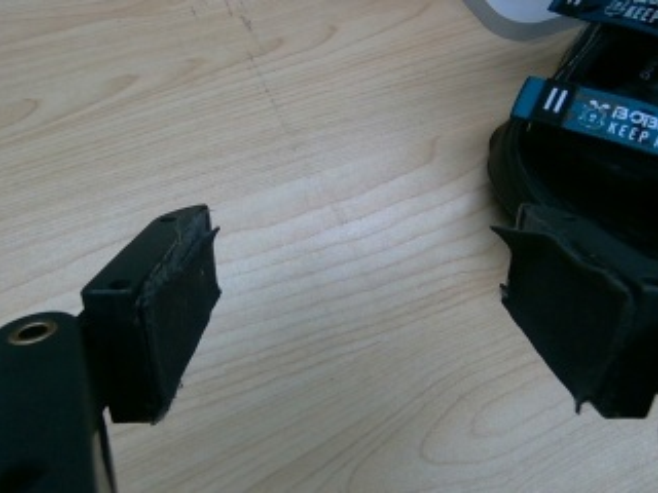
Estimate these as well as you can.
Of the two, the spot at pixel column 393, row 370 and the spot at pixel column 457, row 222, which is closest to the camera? the spot at pixel column 393, row 370
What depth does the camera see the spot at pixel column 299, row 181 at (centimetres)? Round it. 21cm
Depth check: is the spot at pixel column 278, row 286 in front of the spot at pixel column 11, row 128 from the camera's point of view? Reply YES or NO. YES
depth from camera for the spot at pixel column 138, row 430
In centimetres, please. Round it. 16cm
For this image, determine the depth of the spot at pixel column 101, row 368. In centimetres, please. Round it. 8cm
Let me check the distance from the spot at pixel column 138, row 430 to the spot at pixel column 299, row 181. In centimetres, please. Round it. 12cm
